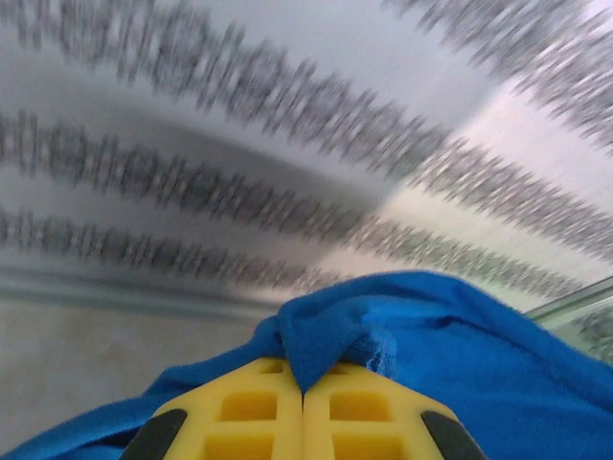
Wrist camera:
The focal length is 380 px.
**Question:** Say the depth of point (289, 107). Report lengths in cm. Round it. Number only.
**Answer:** 32

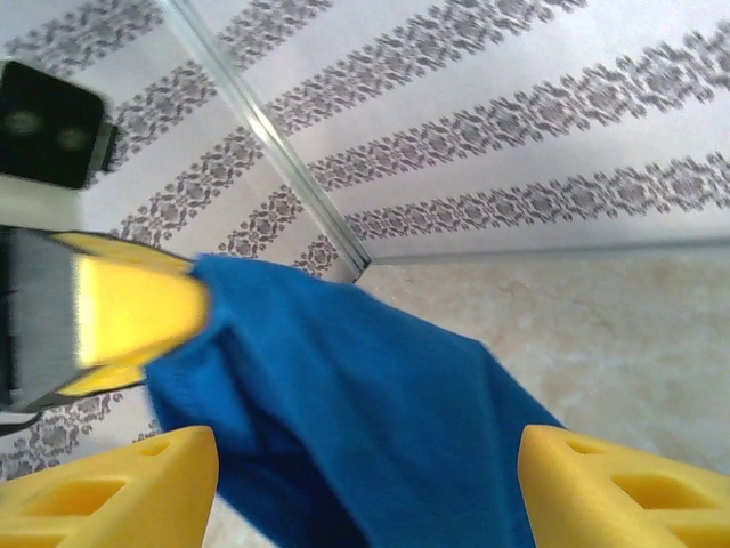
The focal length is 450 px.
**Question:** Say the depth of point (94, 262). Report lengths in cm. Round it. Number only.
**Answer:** 14

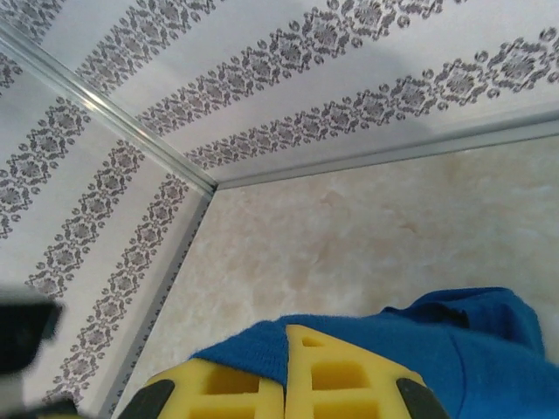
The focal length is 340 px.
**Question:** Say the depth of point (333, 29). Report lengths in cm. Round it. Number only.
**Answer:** 42

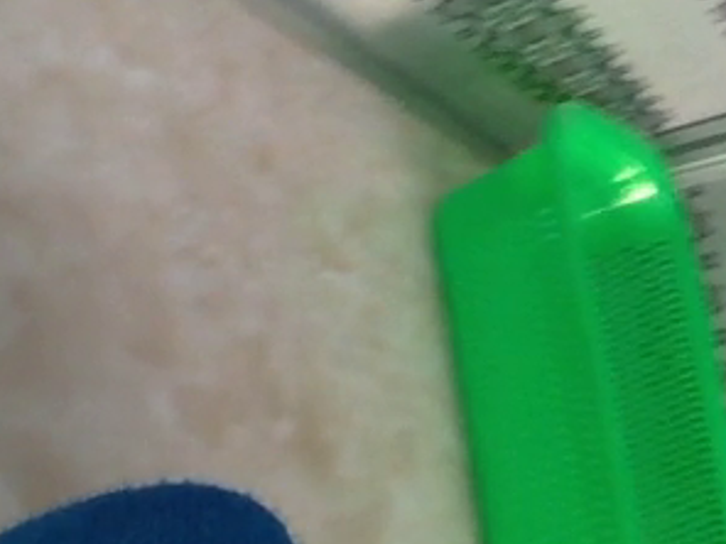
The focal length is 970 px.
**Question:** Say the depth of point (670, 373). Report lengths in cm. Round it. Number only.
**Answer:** 74

